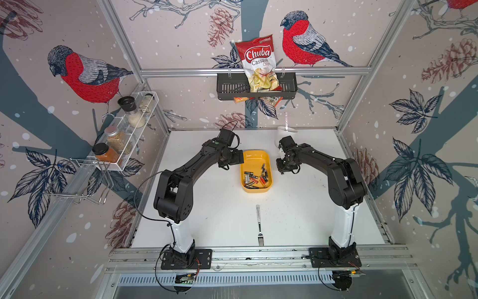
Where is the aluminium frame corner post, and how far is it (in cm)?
(139, 67), 92.1 cm
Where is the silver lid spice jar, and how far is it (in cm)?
(116, 139), 65.1 cm
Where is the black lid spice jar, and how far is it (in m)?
(136, 119), 0.782 m
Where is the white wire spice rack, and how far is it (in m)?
(118, 139), 0.656 m
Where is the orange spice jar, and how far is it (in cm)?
(102, 152), 59.9 cm
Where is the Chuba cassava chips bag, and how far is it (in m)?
(257, 55), 0.833 m
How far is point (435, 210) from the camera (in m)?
0.657
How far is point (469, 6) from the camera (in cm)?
54.2
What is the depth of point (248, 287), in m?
0.690
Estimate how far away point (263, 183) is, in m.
0.964
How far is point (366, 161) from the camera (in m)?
1.015
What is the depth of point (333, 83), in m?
1.058
